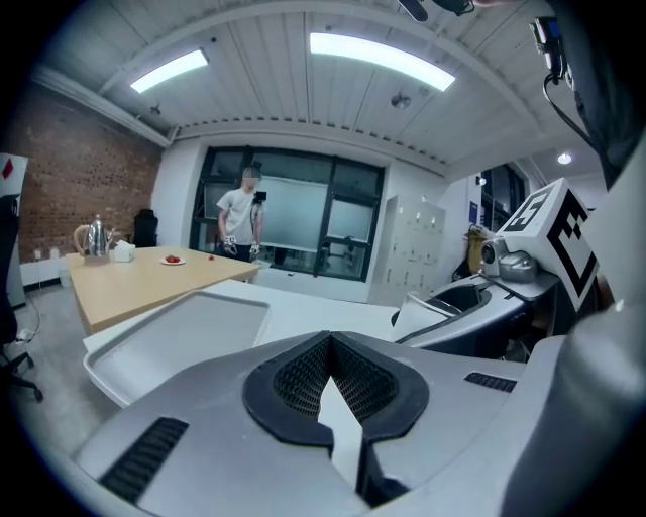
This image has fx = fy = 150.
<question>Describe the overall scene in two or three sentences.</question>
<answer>A wide, fisheye view shows an indoor room with a white ceiling, bright light panels and a brick wall on the left. A wooden table holds a metal kettle and a plate of red items, and a white table with a grey tray stands nearer the camera. Gripper jaws fill the foreground, and a robot-like device with a black-and-white marker cube is on the right.</answer>
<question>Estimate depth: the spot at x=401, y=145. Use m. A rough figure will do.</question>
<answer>The distance between the lens and the spot at x=401, y=145 is 2.1 metres.</answer>
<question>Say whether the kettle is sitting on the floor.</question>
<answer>No, it's on a table.</answer>
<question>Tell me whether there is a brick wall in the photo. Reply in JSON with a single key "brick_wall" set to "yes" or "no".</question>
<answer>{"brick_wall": "yes"}</answer>
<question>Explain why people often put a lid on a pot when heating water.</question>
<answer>A lid traps heat and steam, so the water boils sooner and less energy is wasted.</answer>
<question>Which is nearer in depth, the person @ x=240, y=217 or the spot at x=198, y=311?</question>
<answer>When the person @ x=240, y=217 and the spot at x=198, y=311 are compared by distance to the camera, the closer is the spot at x=198, y=311.</answer>
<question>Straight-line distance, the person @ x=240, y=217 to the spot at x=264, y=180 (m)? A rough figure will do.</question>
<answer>As the crow flies, the person @ x=240, y=217 to the spot at x=264, y=180 is 1.4 metres.</answer>
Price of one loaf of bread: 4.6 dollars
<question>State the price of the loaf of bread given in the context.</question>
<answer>The loaf of bread costs 4.6 dollars.</answer>
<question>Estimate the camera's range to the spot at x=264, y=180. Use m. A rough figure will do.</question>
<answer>Looking through the camera, the spot at x=264, y=180 is about 2.5 metres away.</answer>
